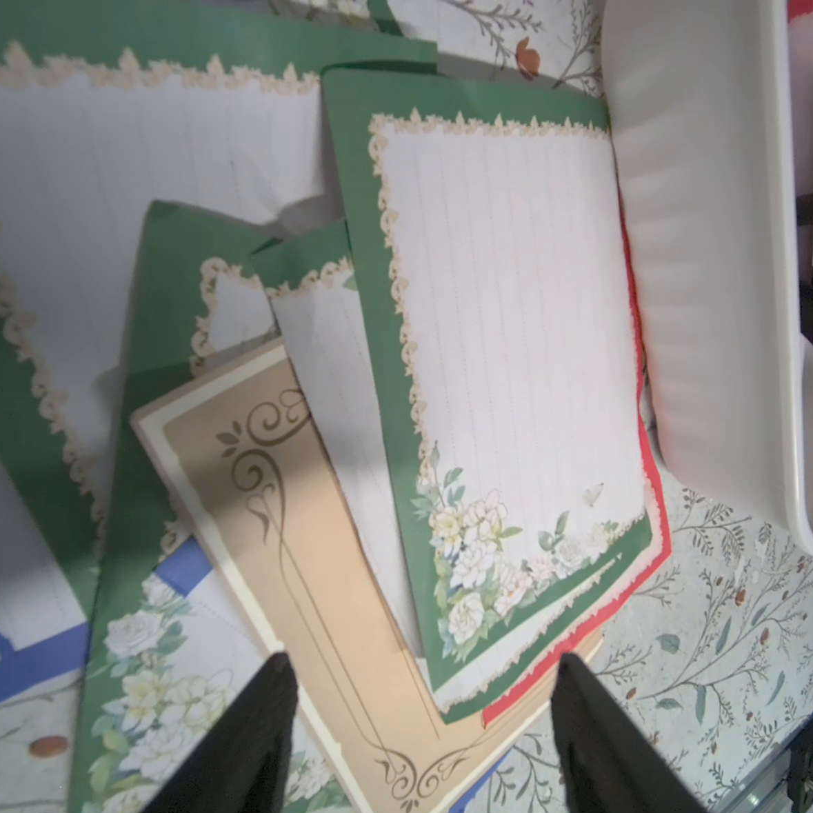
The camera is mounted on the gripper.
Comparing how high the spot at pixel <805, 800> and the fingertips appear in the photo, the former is lower.
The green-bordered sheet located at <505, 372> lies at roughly 148 millimeters from the camera.
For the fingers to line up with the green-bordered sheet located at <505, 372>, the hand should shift 27 millimeters right.
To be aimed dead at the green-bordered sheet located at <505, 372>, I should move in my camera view up.
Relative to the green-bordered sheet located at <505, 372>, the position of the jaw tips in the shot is lower.
